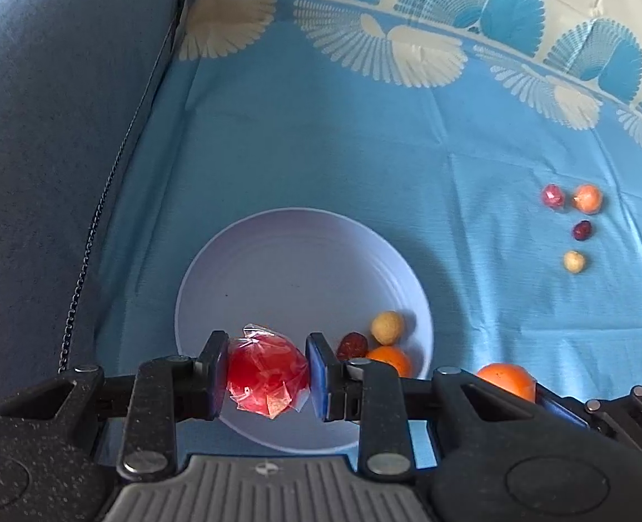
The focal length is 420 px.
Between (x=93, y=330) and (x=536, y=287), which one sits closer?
(x=93, y=330)

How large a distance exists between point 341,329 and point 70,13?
36.0 centimetres

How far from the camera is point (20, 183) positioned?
201 mm

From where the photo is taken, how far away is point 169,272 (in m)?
0.319

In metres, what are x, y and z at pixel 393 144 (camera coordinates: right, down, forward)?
(0.084, -0.130, 0.454)

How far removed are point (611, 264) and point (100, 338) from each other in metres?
0.573

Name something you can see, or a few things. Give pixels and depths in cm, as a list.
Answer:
- dark red date [352, 343]: 31.2 cm
- blue cloth [338, 148]: 43.4 cm
- white bowl [282, 249]: 34.7 cm
- red plastic-wrapped fruit [267, 375]: 13.3 cm
- yellowish round fruit [388, 325]: 32.1 cm

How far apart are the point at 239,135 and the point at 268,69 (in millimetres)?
127

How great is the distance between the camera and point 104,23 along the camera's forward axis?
29.5 cm

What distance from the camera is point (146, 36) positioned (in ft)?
1.208

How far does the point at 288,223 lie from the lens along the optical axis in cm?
35.1

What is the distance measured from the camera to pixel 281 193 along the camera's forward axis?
1.276 feet

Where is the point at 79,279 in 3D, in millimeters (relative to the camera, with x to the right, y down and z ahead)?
(-174, 15, 263)

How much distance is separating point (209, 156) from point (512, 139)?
0.396m

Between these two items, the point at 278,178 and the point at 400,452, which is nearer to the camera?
the point at 400,452

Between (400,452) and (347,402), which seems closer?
(400,452)

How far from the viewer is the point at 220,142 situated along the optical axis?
0.401m

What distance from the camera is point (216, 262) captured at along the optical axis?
321 mm
